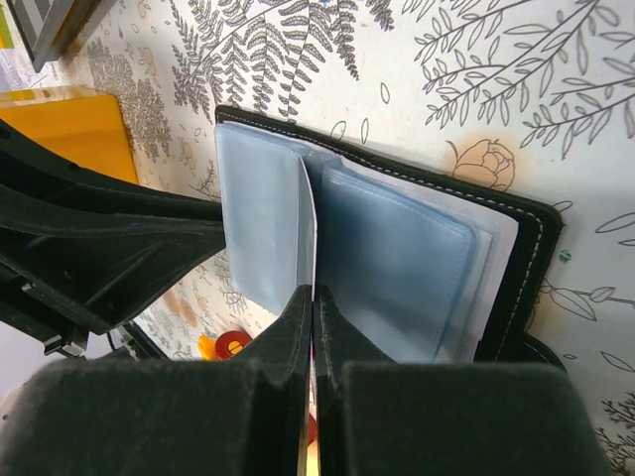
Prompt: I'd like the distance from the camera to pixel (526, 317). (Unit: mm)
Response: about 110 millimetres

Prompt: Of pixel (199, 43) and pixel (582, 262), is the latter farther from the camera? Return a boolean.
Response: false

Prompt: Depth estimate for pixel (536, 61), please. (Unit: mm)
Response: about 90 millimetres

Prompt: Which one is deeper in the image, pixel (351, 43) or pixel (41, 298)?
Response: pixel (41, 298)

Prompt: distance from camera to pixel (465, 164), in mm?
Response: about 112 millimetres

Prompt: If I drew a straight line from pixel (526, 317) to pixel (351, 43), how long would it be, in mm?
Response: about 100 millimetres

